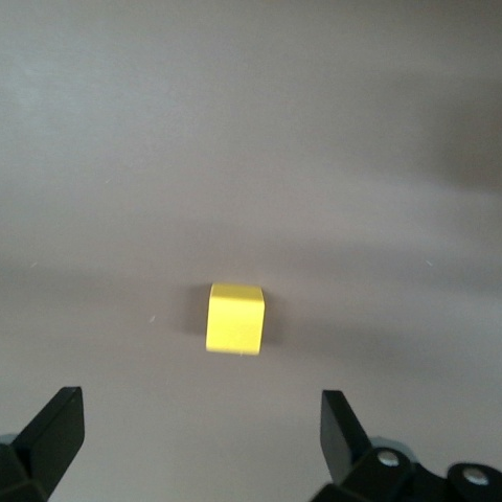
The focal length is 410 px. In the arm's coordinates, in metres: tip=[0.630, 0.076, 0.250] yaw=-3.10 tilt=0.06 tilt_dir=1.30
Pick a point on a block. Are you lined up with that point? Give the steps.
Block: pixel (235, 316)
Spot straight below the gripper: (223, 270)
Gap right in the image ≈ 0.012 m
Gap up in the image ≈ -0.033 m
Image right, in the arm's axes = (cos(yaw), sin(yaw)) = (cos(-3.10), sin(-3.10)) = (-0.999, -0.042)
Image up, in the arm's axes = (-sin(yaw), cos(yaw)) = (0.042, -0.999)
Move = gap right × image right + gap up × image up = 0.012 × (-0.999, -0.042) + (-0.033) × (0.042, -0.999) = (-0.013, 0.032) m
Target = tip + move = (0.630, 0.076) + (-0.013, 0.032) = (0.617, 0.108) m
Length of the move = √((-0.013)² + 0.032²) = 0.035 m
Lined up (within 0.02 m)? 0.035 ≥ 0.02, so no
